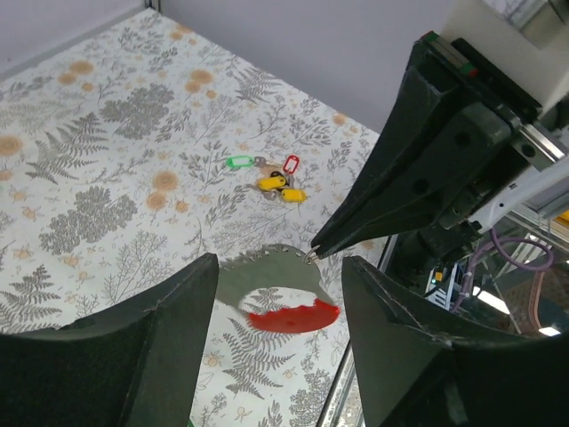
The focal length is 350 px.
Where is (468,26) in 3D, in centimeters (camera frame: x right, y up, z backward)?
(7.6, 8.1, -14.4)

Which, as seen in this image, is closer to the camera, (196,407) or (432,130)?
(432,130)

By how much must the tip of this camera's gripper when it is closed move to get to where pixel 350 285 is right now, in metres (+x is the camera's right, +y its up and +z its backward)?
(0.028, -0.007, 0.019)

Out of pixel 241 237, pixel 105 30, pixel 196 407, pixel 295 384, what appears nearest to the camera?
pixel 196 407

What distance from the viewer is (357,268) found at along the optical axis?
0.122 meters

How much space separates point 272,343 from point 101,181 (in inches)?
13.93

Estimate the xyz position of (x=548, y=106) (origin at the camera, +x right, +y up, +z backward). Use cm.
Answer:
(10.5, 4.5, -13.7)

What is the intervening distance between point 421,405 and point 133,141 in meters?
0.611

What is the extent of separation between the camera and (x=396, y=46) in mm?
667

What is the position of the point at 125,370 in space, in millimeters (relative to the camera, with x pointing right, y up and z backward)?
(-29, -28, -62)

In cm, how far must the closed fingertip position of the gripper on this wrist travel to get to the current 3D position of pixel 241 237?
39.5

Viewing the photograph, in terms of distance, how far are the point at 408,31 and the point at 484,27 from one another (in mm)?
589

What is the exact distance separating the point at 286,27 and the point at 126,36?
0.338 meters

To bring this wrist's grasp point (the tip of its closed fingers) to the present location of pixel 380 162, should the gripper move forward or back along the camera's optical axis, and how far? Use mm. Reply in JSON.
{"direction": "forward", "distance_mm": 32}

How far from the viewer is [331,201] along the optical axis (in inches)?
24.52

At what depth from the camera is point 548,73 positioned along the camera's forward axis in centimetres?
12.9

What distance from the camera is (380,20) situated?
647 millimetres

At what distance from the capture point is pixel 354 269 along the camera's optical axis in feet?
0.411

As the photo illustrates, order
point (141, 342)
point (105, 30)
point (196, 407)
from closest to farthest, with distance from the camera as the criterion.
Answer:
point (141, 342) < point (196, 407) < point (105, 30)

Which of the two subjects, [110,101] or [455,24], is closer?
[455,24]

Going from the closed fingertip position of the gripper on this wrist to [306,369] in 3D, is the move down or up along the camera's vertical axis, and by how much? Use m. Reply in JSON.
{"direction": "down", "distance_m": 0.183}

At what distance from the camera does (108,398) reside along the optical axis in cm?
6.1

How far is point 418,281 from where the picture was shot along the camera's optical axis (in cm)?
56.5

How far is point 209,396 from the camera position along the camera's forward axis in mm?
413

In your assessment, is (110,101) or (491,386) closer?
(491,386)

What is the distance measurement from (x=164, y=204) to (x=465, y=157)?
1.540 ft

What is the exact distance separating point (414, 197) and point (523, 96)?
0.060 meters
